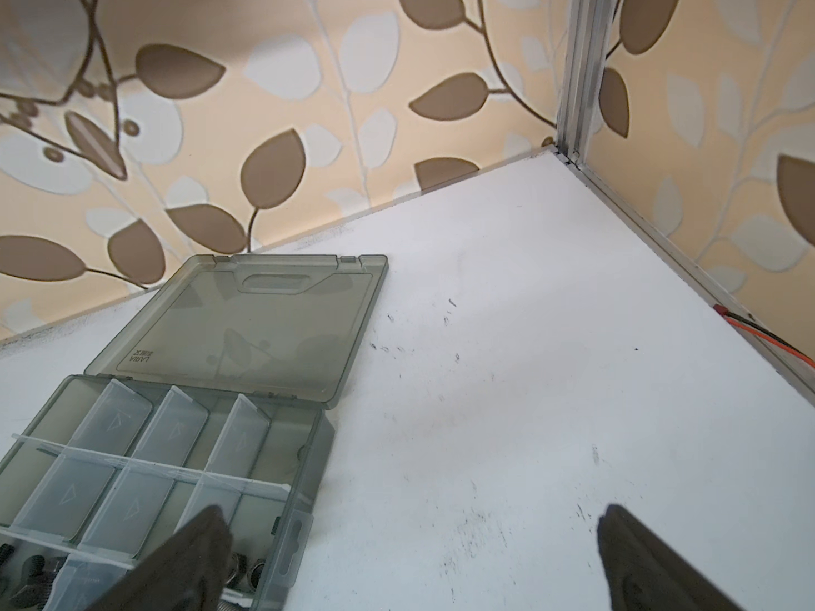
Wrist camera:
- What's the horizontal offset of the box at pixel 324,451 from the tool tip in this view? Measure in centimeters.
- 7.6 cm to the left
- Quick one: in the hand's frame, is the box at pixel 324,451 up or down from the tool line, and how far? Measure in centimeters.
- 16.1 cm down
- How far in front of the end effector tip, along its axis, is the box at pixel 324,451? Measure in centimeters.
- 18.0 cm
